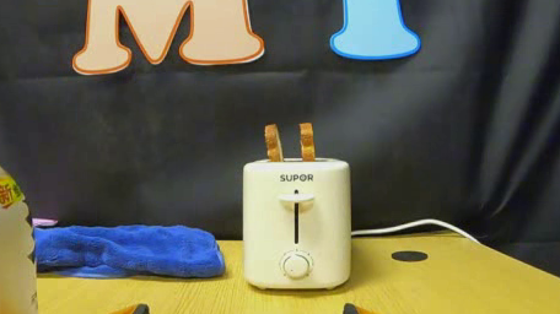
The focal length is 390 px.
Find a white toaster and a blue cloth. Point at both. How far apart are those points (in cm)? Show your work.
White toaster: at (295, 189), depth ≈ 45.6 cm
Blue cloth: at (125, 250), depth ≈ 52.9 cm
Gap in the image plane ≈ 26.0 cm
Depth gap = 52.9 - 45.6 = 7.3 cm
Straight-line distance = √(gap in the image plane² + depth gap²) = √(26.0² + 7.3²) = 27.0 cm
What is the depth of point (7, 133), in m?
0.850
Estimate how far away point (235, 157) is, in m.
0.823
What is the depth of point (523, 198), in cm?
77.5
